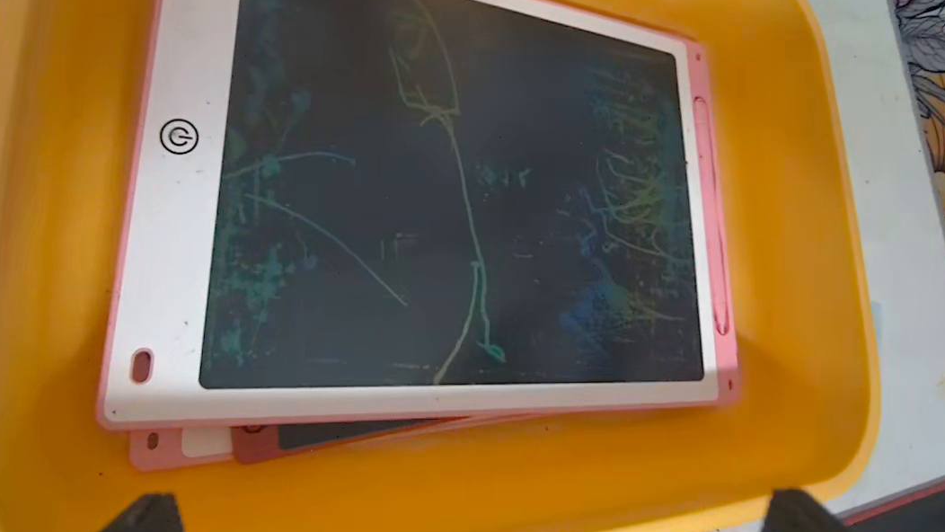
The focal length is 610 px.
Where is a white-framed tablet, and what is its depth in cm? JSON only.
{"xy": [422, 199], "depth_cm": 25.7}
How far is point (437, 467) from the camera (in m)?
0.231
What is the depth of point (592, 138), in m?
0.305
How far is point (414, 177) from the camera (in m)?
0.258
